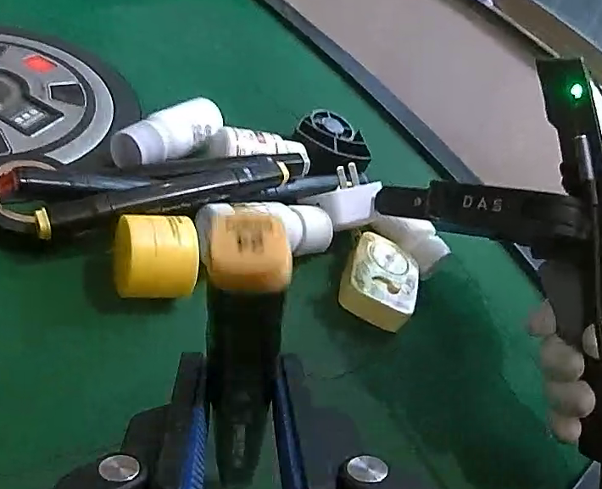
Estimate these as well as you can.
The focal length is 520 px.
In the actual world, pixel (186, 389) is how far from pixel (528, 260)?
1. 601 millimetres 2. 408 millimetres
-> 2. 408 millimetres
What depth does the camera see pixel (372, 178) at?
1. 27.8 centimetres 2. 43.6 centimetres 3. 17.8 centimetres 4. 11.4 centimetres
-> 2. 43.6 centimetres
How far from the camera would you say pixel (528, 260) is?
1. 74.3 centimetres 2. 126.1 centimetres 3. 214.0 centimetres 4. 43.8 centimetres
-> 4. 43.8 centimetres
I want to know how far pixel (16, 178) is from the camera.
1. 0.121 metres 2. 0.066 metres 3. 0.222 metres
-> 3. 0.222 metres
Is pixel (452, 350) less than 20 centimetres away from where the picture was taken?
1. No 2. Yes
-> 1. No
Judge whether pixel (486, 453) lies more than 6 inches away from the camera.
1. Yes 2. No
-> 1. Yes
